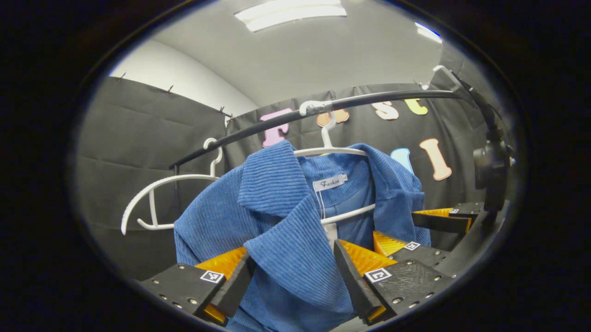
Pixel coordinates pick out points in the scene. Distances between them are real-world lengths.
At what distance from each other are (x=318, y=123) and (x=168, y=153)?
3.474 feet

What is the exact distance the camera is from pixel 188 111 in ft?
2.886

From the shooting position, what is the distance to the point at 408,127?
711 millimetres

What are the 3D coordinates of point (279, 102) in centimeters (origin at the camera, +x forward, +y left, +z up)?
(120.8, 14.1, 66.9)

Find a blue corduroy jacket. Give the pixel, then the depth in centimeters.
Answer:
(277, 198), 12.0 centimeters

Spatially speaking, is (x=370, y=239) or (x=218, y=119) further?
(x=218, y=119)

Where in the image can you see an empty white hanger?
(150, 192)

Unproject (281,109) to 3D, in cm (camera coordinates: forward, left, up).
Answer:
(115.6, 10.9, 55.6)

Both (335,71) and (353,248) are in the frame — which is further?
(335,71)

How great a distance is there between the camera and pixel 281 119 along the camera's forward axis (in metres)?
0.245

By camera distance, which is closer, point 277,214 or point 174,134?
point 277,214

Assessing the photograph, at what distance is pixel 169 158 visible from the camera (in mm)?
679

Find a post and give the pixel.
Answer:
(491, 161)

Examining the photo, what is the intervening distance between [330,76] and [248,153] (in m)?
2.222

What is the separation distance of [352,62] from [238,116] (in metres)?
2.054

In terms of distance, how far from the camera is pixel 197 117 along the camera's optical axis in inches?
38.08

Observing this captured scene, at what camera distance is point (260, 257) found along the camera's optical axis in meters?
0.093

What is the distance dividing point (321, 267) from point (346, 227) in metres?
0.089

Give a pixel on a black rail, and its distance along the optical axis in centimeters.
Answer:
(369, 97), 20.0 centimeters

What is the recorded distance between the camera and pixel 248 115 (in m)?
1.243

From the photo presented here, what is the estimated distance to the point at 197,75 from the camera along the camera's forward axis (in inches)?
54.26
